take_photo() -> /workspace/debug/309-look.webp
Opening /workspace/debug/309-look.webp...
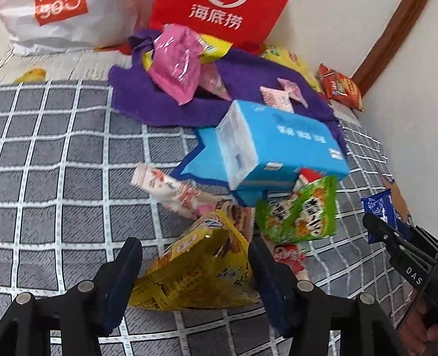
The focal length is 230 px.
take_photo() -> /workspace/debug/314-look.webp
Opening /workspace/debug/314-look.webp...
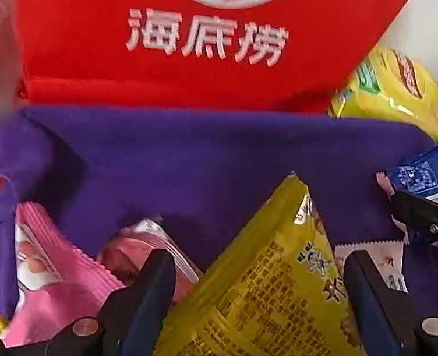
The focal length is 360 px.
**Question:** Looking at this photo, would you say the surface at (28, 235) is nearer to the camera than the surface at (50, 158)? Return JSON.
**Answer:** {"answer": true}

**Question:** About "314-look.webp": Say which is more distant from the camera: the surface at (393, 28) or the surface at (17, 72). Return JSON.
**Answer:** {"answer": "surface at (393, 28)"}

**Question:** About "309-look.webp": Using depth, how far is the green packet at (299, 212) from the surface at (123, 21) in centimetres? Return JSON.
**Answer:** {"answer_cm": 38.8}

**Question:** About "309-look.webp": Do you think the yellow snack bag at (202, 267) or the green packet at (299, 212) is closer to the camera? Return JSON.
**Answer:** {"answer": "yellow snack bag"}

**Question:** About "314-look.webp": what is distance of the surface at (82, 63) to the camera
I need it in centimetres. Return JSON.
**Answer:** {"answer_cm": 19.7}

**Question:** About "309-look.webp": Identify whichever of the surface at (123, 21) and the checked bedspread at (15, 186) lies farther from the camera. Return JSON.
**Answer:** {"answer": "surface at (123, 21)"}

